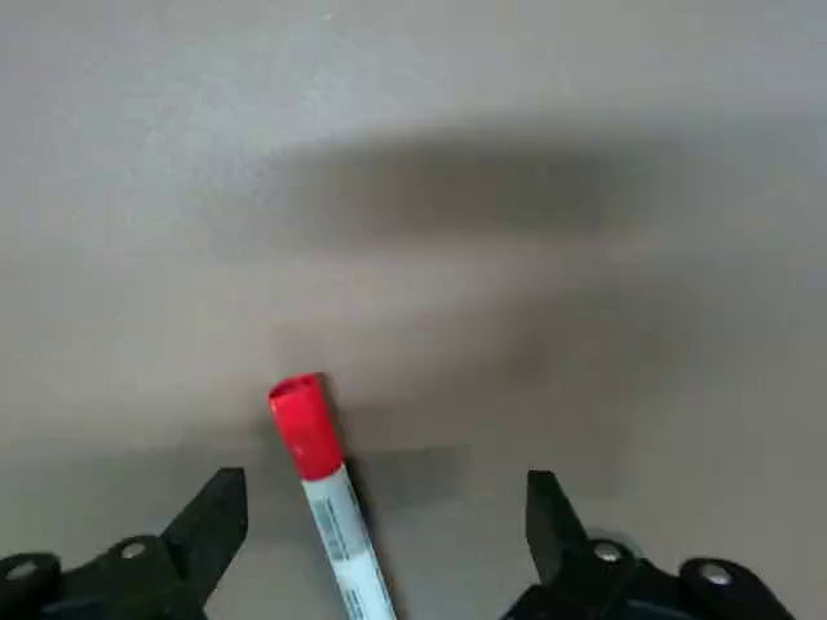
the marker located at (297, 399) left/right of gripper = Left
